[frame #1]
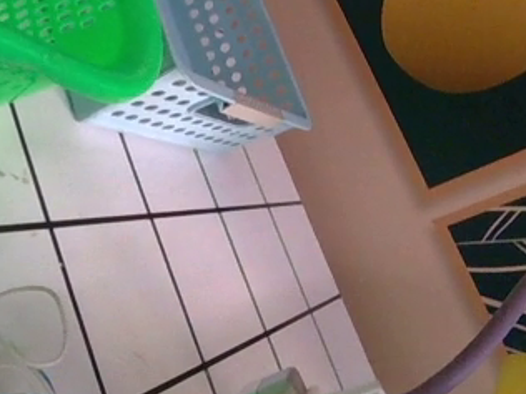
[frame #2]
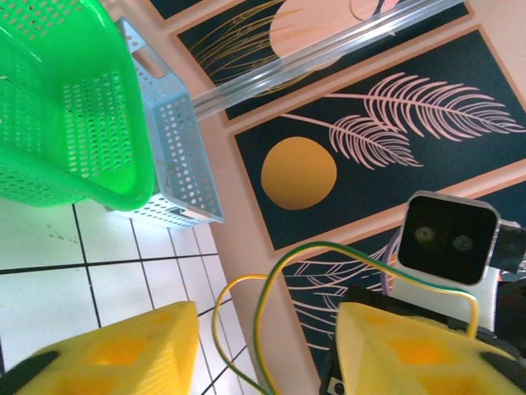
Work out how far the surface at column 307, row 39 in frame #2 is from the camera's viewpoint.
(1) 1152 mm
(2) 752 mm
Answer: (2) 752 mm
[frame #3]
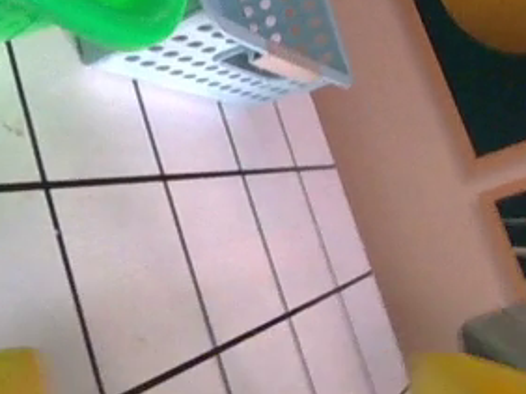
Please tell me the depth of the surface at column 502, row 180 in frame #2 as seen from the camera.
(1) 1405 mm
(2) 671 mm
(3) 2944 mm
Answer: (2) 671 mm
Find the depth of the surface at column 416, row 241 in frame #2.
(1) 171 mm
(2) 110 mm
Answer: (1) 171 mm
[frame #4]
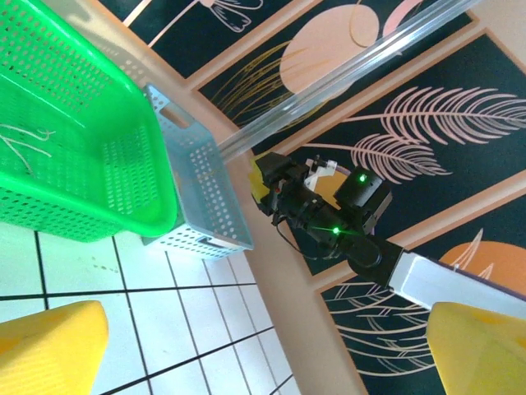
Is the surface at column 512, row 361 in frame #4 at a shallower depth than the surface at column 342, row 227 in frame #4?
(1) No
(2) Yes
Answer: (2) Yes
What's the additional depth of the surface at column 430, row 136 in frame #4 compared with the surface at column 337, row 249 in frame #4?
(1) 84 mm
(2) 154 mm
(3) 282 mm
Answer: (3) 282 mm
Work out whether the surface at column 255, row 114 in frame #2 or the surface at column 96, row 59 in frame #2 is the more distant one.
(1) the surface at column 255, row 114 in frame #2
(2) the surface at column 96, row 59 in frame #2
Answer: (1) the surface at column 255, row 114 in frame #2
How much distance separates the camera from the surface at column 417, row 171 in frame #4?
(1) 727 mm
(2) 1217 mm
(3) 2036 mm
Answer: (1) 727 mm
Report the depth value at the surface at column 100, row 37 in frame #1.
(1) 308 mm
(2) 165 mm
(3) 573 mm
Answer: (1) 308 mm
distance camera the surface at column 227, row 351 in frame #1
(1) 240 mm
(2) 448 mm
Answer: (2) 448 mm
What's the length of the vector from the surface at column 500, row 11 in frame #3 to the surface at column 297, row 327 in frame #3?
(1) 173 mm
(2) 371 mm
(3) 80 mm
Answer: (2) 371 mm
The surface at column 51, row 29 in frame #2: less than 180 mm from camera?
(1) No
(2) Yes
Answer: (1) No
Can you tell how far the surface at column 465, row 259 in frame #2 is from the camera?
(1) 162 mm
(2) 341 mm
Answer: (1) 162 mm
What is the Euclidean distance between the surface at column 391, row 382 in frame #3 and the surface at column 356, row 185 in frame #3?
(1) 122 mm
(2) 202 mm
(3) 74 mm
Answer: (2) 202 mm
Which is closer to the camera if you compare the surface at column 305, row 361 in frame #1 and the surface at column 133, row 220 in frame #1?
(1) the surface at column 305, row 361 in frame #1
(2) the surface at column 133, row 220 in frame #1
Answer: (2) the surface at column 133, row 220 in frame #1
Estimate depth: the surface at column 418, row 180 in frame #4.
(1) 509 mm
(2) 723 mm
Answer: (2) 723 mm
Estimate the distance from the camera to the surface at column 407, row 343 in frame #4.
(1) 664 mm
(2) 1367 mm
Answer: (1) 664 mm
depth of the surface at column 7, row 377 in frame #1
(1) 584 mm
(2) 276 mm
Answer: (2) 276 mm
